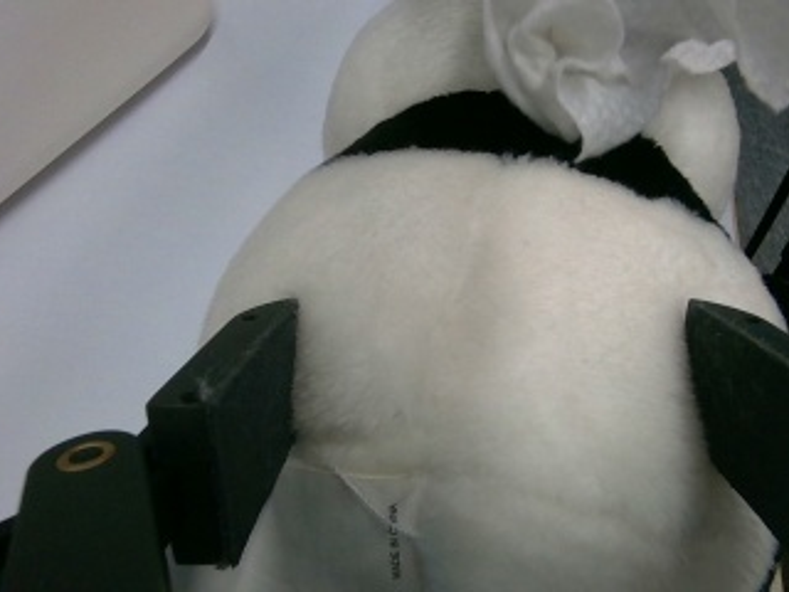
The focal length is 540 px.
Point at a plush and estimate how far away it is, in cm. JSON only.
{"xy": [499, 469], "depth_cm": 7.8}
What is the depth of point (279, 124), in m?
0.27
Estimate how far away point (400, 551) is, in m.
0.08
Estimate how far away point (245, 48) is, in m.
0.30
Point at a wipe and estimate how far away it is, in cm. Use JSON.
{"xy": [588, 55], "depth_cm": 11.3}
